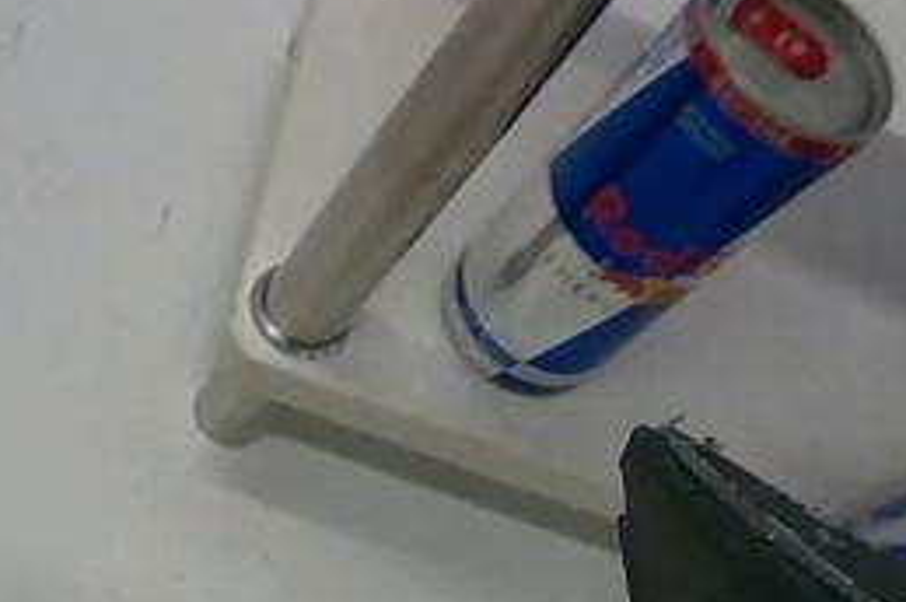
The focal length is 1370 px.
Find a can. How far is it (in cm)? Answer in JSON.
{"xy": [760, 89], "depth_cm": 29.6}
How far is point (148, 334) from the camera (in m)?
0.439
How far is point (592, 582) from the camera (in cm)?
45.2
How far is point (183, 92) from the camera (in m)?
0.494
